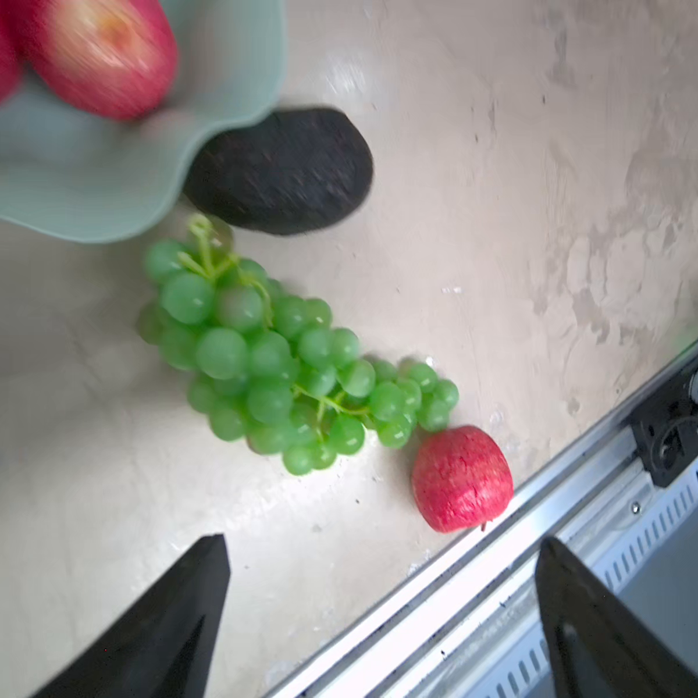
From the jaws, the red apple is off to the right as seen in the photo.
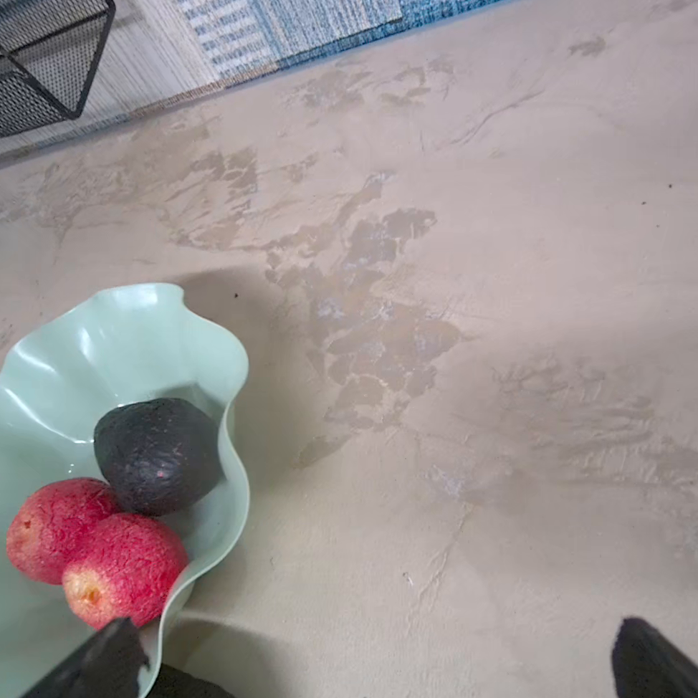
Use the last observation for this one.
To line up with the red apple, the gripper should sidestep left.
